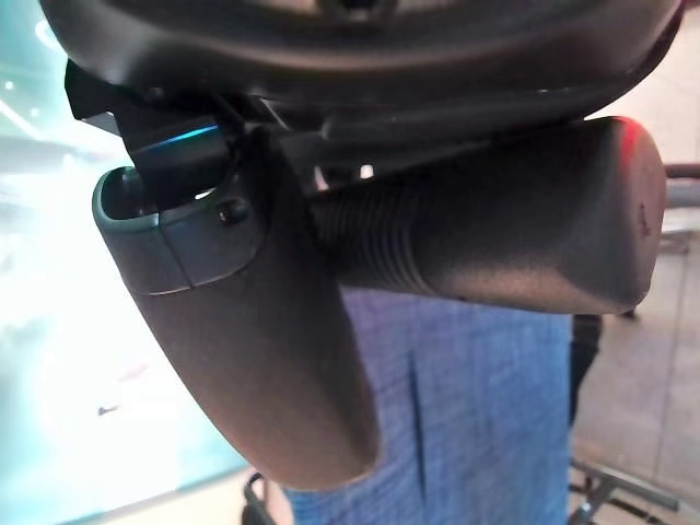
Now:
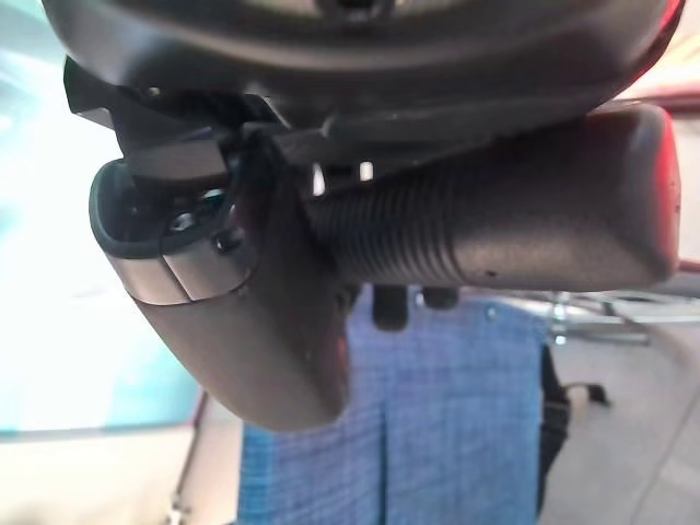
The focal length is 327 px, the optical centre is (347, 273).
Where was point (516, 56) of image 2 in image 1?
on the gripper
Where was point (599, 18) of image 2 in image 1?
on the gripper
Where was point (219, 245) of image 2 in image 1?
moved
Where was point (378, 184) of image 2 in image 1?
on the gripper
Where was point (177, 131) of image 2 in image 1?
on the gripper
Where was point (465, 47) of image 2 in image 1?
on the gripper
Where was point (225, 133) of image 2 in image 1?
on the gripper
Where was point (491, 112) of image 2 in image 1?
on the gripper
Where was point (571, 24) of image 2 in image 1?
on the gripper
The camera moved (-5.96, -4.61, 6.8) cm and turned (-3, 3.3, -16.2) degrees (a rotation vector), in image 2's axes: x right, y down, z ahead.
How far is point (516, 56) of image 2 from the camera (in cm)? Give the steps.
Match in image 1: it moves with the camera, so can't triangulate
Estimated depth ≈ 3.8 cm
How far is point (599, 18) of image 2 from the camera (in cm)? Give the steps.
Match in image 1: it moves with the camera, so can't triangulate
Estimated depth ≈ 3.4 cm
